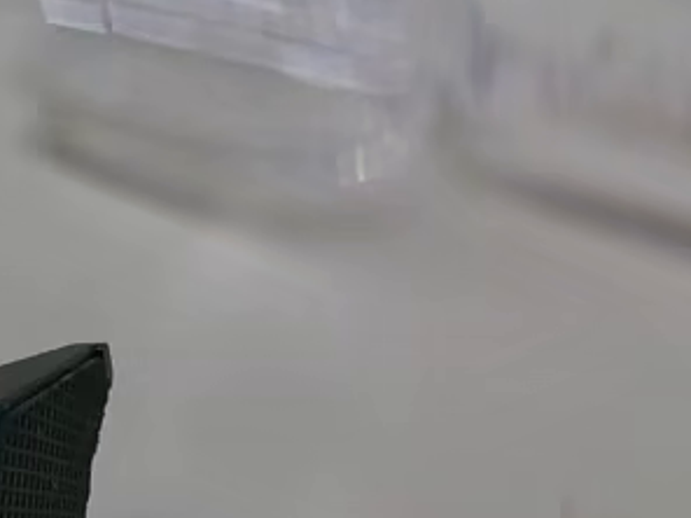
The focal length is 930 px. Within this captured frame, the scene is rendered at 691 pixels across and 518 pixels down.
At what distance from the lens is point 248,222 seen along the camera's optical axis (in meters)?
0.213

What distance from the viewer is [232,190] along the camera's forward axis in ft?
0.717

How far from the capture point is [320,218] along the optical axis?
21.6 cm

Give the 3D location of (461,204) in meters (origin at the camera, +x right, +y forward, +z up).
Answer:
(0.028, 0.221, 0.013)

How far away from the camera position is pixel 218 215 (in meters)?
0.213

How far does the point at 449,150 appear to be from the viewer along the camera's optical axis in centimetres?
23.1

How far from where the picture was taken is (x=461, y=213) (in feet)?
0.719

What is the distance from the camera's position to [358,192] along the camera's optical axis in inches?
8.72

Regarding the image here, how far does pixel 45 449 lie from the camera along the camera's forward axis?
82 millimetres

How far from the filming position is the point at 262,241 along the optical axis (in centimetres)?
20.9
